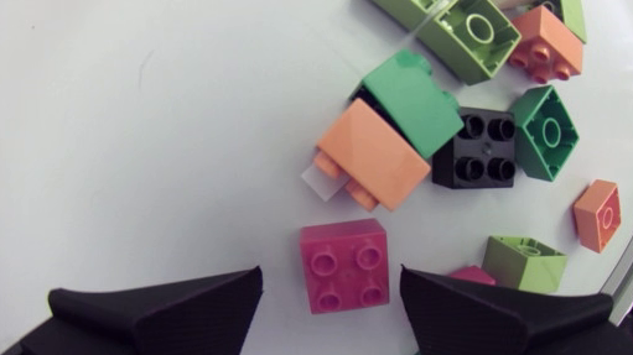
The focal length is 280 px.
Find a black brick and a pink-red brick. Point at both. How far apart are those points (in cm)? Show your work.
Black brick: at (478, 149), depth ≈ 9.7 cm
Pink-red brick: at (344, 262), depth ≈ 10.0 cm
Difference in the image plane ≈ 6.8 cm
Depth difference = 10.0 - 9.7 = 0.3 cm
Straight-line distance = √(difference in the image plane² + depth difference²) = √(6.8² + 0.3²) = 6.8 cm
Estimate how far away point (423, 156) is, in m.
0.083
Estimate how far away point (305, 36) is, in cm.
10.1
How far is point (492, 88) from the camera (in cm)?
10.9
